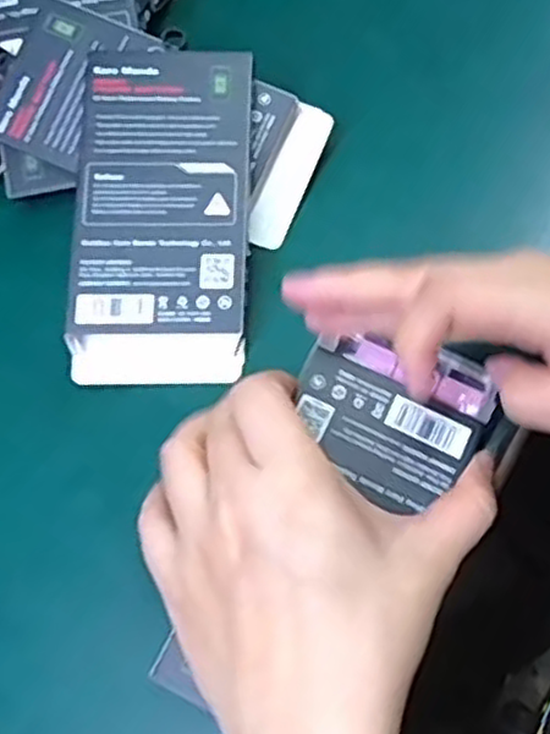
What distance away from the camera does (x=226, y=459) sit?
11.61 inches

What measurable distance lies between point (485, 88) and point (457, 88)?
0.015 meters

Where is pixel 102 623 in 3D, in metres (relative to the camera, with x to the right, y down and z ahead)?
(-0.065, 0.097, 0.348)

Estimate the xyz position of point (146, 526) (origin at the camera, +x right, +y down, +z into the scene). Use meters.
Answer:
(-0.046, 0.057, 0.322)

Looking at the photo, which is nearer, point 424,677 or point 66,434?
point 66,434

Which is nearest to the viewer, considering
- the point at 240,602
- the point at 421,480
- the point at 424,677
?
the point at 240,602

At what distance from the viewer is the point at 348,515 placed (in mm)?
281

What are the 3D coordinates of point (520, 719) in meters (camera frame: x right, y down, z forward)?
(0.267, 0.368, 0.890)

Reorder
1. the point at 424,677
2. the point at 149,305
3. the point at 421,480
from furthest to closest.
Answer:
the point at 424,677 → the point at 149,305 → the point at 421,480

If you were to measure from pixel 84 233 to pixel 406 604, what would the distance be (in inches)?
8.29

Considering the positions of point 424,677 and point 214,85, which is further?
point 424,677

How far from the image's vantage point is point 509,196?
0.373 m

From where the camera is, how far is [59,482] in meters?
0.374

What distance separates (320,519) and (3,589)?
15.2 centimetres

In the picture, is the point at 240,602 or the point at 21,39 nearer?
the point at 240,602

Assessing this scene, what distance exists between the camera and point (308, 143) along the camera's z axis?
385 millimetres

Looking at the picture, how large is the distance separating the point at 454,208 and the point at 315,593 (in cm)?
19.7

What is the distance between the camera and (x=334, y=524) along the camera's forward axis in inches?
10.93

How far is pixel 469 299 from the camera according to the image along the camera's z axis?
0.261m

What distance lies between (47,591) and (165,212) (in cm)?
16.3

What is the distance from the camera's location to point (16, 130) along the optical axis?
1.272ft

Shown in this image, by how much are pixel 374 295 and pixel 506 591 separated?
0.765 meters

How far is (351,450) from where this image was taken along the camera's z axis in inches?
12.74
